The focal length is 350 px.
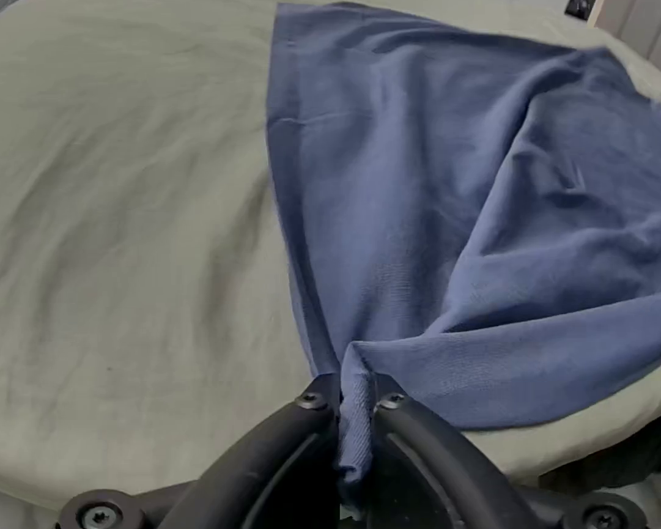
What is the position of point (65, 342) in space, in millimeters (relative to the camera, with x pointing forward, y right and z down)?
(117, -110, 35)

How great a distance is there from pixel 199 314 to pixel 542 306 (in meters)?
0.15

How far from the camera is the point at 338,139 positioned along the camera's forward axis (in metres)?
0.20

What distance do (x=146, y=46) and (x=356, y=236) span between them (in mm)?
281

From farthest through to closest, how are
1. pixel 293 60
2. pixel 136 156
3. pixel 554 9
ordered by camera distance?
pixel 554 9 → pixel 293 60 → pixel 136 156

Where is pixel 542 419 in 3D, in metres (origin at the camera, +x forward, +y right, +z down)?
(0.120, 0.087, 0.068)

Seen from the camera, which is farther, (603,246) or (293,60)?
(293,60)

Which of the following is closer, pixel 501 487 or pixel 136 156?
pixel 501 487

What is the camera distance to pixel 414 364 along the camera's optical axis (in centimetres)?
12.3

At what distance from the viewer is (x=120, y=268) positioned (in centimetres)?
13.8

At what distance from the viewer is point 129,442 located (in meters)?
0.10

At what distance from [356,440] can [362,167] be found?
140mm

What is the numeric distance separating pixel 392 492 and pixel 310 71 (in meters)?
0.26

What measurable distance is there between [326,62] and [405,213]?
0.17 metres

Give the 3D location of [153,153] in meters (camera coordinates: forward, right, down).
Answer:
(0.177, -0.102, -0.061)

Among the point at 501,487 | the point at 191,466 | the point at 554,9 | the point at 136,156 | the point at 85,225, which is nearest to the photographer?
the point at 501,487

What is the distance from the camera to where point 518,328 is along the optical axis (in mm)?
131

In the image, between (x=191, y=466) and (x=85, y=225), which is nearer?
(x=191, y=466)

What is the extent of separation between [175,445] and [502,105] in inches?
12.07

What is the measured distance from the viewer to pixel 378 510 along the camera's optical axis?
8.2 centimetres

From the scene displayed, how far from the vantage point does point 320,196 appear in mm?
173

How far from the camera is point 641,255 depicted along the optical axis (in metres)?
0.16

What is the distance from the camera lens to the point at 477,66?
289 mm
